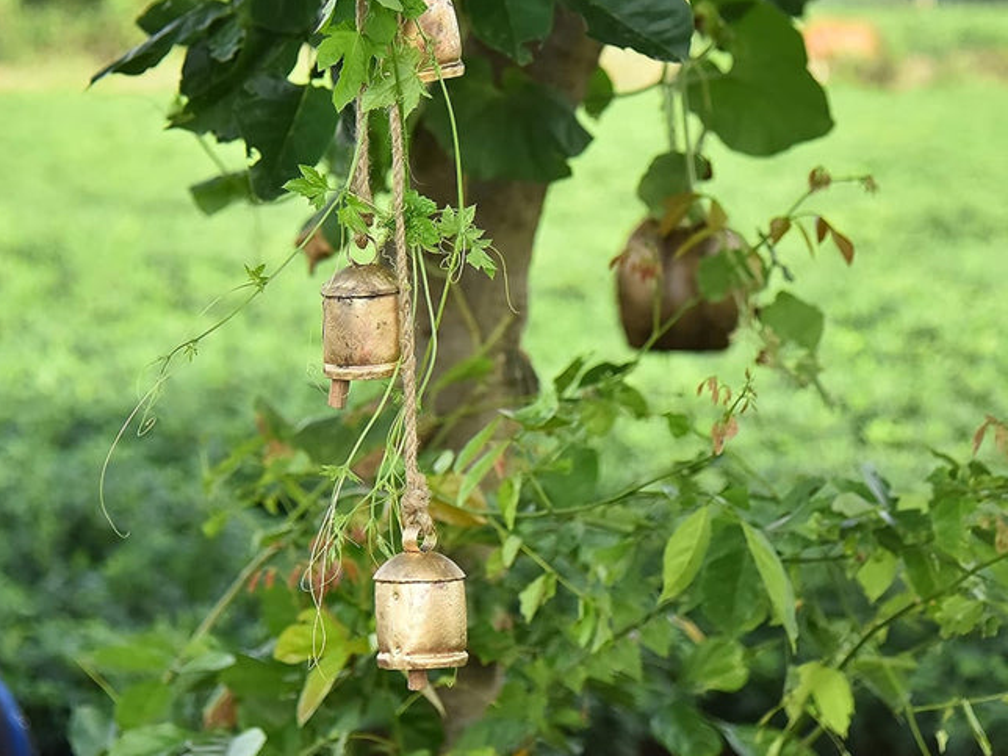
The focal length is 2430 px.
Which lies at a shorter distance from the camera: the rope knot at (417,517) or the green leaf at (509,126)?
rope knot
Which lies at a shorter distance from the camera: the brass bell at (359,327) or the tree trunk at (492,304)?
brass bell
Estimate the physical length of the rope knot at (417,517) from the picture. Report lengths in feet. Leave out the unit.
0.2
Please compute the straight-line distance between the green leaf at (509,126) and the brass bell at (359,327). Report lengths in feet. Leave out the unit.
2.2
